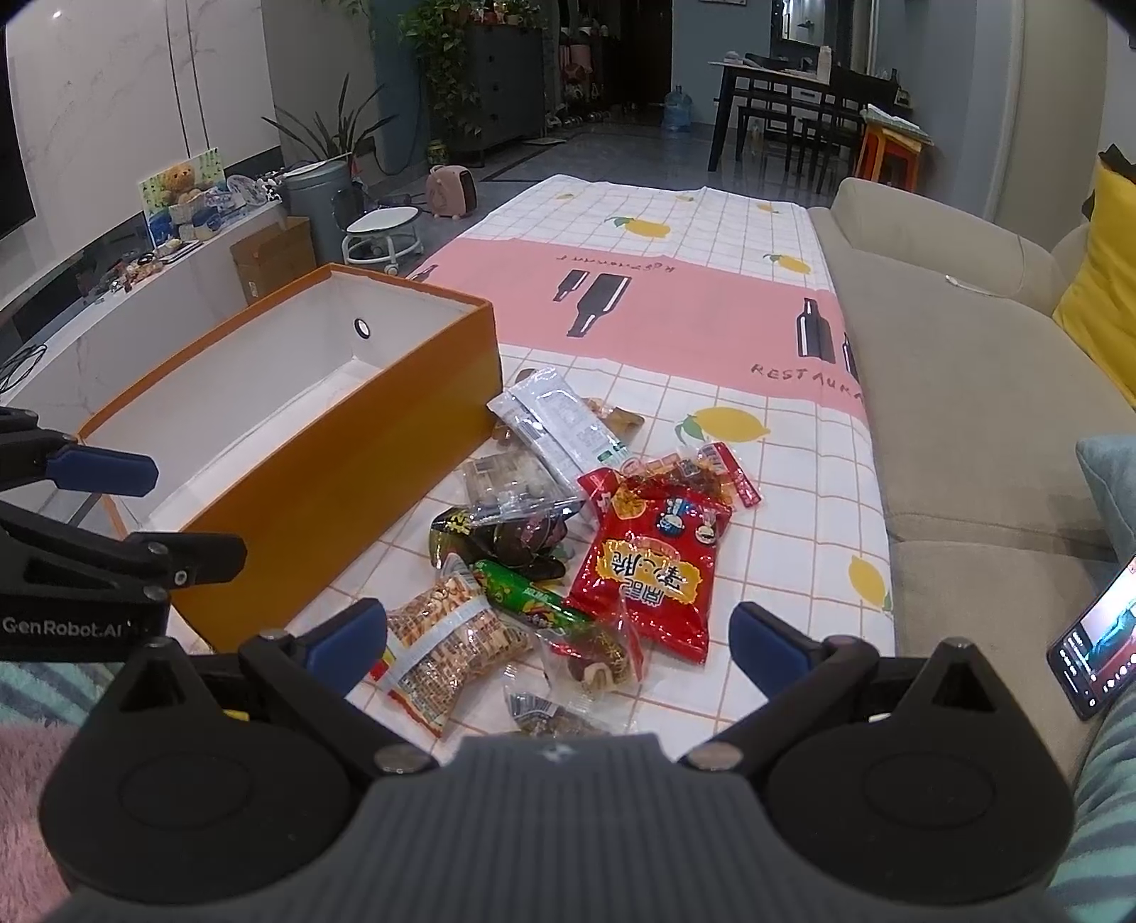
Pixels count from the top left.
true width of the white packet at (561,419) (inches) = 1.4
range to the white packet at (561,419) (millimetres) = 401
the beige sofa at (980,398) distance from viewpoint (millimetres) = 482
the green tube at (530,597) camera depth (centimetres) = 30.3
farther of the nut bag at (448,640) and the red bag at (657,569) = red bag
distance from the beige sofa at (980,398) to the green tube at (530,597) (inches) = 22.4
